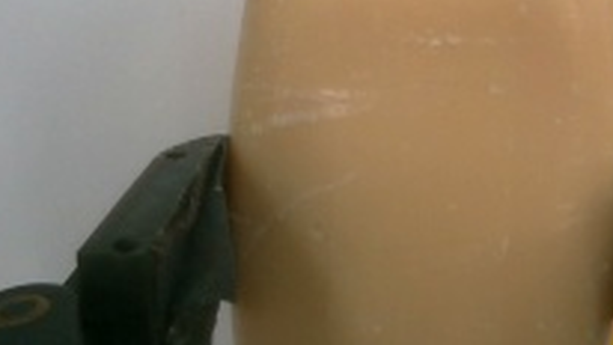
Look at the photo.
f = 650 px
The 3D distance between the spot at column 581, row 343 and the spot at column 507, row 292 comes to 0.014 m.
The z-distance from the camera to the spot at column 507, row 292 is 0.078 m.
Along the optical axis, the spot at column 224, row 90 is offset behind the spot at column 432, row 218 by 0.111 m.
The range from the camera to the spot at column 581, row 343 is 0.082 m.
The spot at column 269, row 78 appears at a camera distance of 0.079 m.
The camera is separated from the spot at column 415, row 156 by 0.075 m.
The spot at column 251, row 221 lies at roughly 0.086 m from the camera.
